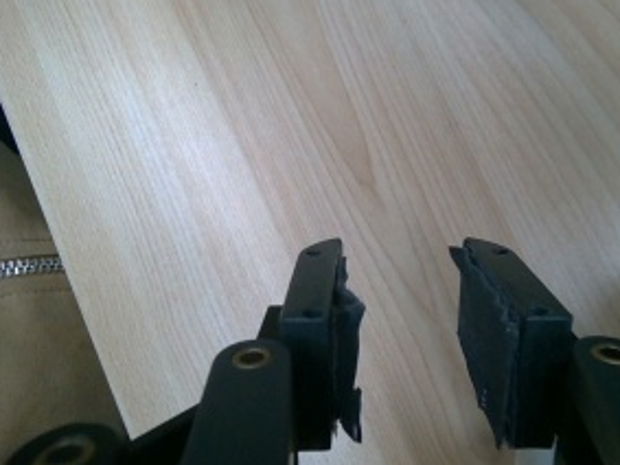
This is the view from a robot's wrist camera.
(1) Which is nearer to us in this shot, pixel [325, 176] or pixel [487, 457]?
Solution: Pixel [487, 457]
(2) What is the distance between the camera and pixel [215, 224]? Roughly is fine.
Solution: 19 centimetres
(3) I need to know: is pixel [79, 174] nearer the camera than pixel [325, 336] is?
Solution: No
(4) Depth order question: does pixel [310, 330] come after pixel [454, 42] going away from the camera?
Solution: No
(5) Measure the straight-line distance from pixel [487, 457] to pixel [325, 176]. Roughly is fine.
Solution: 11 centimetres
(6) Roughly how far is pixel [325, 336] from pixel [79, 174] in the actual scene? Roughly is fine.
Solution: 16 centimetres
(7) What distance separates pixel [215, 224] from pixel [454, 42]? Roughly is fine.
Solution: 12 centimetres
